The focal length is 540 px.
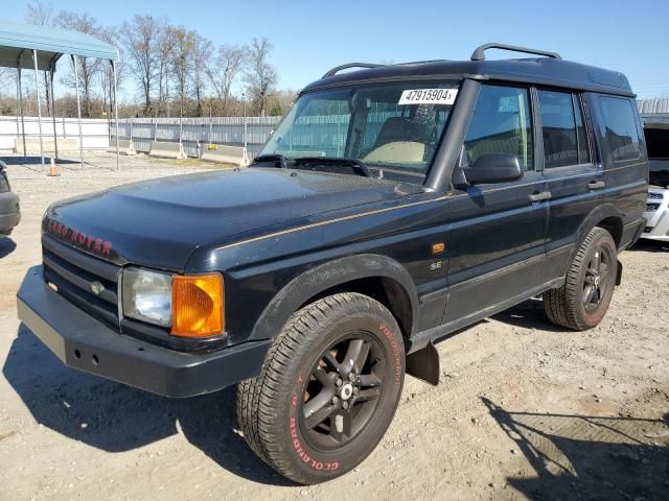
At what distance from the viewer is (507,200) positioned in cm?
339

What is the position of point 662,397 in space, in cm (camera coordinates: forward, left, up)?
(360, -218, -98)

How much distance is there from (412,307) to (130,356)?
57.2 inches

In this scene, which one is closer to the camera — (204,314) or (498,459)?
(204,314)

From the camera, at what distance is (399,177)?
10.4 ft

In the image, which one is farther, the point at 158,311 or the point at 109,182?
the point at 109,182

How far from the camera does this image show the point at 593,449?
9.74 feet

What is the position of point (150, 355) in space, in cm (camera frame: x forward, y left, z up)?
(215, 73, -42)

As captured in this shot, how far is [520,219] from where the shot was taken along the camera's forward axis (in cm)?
352

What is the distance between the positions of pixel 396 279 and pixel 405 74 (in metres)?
1.46

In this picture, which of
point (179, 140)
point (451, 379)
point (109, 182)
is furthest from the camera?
point (179, 140)

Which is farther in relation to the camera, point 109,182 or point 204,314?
point 109,182

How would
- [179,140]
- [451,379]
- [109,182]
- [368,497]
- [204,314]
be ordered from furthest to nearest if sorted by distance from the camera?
[179,140], [109,182], [451,379], [368,497], [204,314]

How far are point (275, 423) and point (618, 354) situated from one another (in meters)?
3.19

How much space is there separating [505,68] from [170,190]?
2218mm

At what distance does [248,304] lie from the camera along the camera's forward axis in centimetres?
221

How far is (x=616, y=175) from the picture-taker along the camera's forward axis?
4.61 meters

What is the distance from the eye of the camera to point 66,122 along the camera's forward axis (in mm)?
30547

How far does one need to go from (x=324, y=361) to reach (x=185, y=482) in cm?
90

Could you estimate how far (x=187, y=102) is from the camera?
177 ft

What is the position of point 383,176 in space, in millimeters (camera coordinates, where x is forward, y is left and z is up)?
(3205, -288, 436)

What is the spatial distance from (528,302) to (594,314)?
866mm

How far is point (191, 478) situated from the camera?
2666mm
